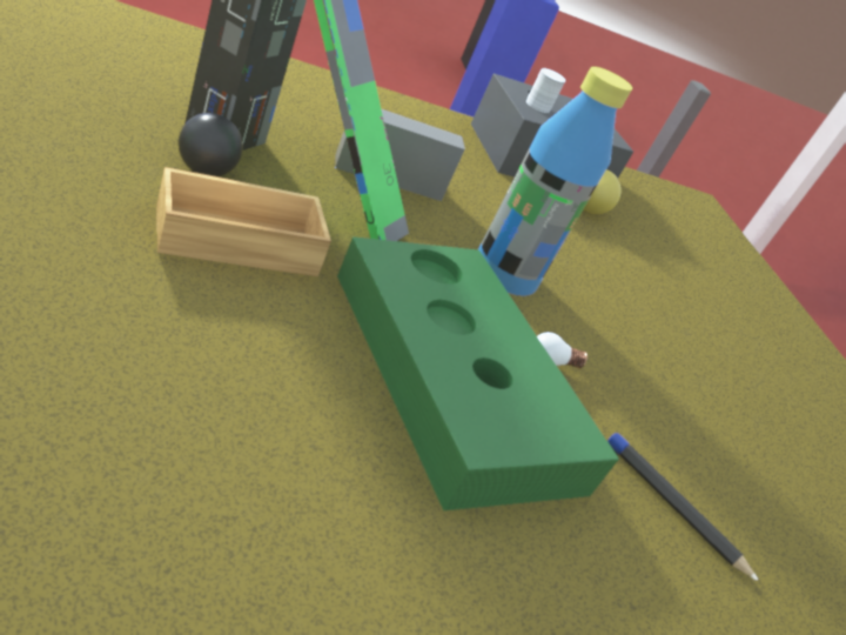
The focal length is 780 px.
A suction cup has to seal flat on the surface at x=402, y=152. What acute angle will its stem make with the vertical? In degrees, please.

90 deg

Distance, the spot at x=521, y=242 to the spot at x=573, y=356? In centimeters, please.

9 centimeters

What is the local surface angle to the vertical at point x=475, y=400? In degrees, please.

90 deg

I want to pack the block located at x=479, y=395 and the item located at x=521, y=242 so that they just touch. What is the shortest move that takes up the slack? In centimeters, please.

3 centimeters

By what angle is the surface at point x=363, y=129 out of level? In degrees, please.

53 deg

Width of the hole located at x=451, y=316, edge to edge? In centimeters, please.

3 centimeters

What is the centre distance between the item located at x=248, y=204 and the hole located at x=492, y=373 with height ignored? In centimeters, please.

18 centimeters

